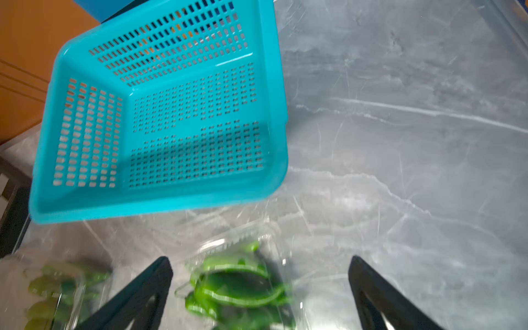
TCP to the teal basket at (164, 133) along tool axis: 25.9 cm
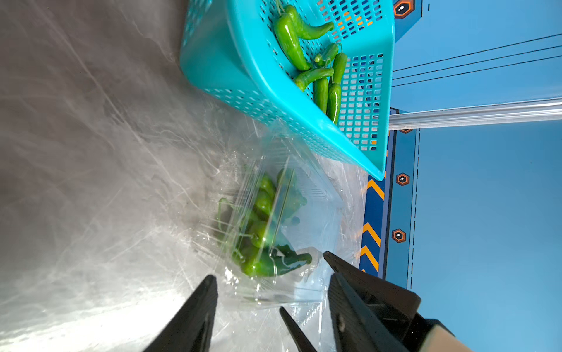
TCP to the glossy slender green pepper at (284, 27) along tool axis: 21.4 cm
